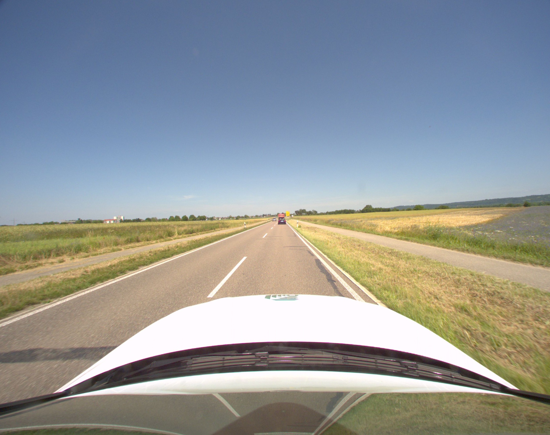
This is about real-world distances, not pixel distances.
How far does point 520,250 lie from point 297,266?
8804 mm

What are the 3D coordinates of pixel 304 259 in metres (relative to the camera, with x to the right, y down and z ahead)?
(0.91, 1.53, 7.36)

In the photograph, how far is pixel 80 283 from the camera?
4.86 meters

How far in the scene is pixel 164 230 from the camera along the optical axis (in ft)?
68.0

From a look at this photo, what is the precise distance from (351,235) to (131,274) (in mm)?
15109

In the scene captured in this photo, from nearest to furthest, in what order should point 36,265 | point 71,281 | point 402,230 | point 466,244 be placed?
point 71,281 → point 36,265 → point 466,244 → point 402,230

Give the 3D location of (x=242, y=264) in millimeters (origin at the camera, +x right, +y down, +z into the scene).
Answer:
(-1212, 1558, 6797)

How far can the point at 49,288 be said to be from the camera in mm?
4618

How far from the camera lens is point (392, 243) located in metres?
11.8

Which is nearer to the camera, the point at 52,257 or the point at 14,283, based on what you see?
the point at 14,283

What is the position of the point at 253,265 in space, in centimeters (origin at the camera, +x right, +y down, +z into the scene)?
(-82, 157, 667)

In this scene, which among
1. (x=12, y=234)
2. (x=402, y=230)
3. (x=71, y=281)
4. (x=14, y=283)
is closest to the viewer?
(x=71, y=281)

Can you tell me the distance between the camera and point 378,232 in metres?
17.8

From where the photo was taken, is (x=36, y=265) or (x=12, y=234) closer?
(x=36, y=265)

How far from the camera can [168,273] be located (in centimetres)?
577

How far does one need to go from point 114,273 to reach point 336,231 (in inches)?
759

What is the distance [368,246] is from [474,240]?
4962 mm

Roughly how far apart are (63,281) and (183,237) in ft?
55.7

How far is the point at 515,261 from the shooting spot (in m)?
7.05

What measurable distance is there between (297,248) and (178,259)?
5.17 m

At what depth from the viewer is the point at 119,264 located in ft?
22.4

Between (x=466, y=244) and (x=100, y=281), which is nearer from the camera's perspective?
(x=100, y=281)

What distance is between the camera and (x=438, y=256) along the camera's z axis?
801cm
